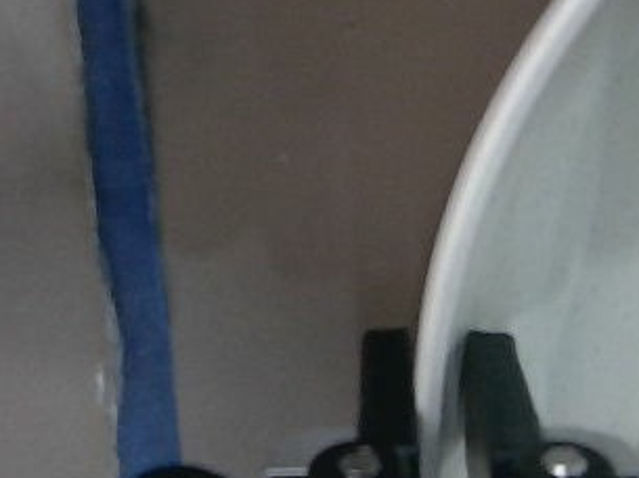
**How far away from the viewer does point (363, 53) sit?
a) 259 mm b) 135 mm**
b

**Depth check: which is nearer the camera, point (105, 133) or point (177, 359)?
a) point (177, 359) b) point (105, 133)**
b

**For this image, is the camera closer to point (489, 284) or not, when compared with point (357, 22)?
a) No b) Yes**
a

